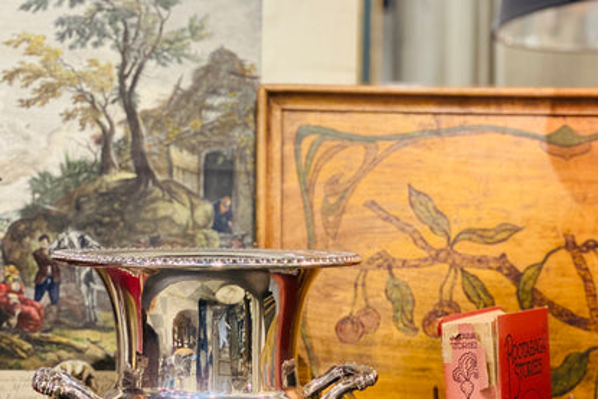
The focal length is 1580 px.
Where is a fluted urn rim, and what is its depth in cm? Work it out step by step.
Position in the image: (202, 257)
Edges: (52, 257), (358, 259)
Size in pixels = sqrt((358 - 52)^2 + (259 - 257)^2) = 306 px
True size: about 20.2 cm
Distance = focal length * true size / size in pixels = 1580 * 20.2 / 306 = 104.3 cm
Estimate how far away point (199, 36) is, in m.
1.259
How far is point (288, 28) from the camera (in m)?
1.264
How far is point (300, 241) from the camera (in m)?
1.261
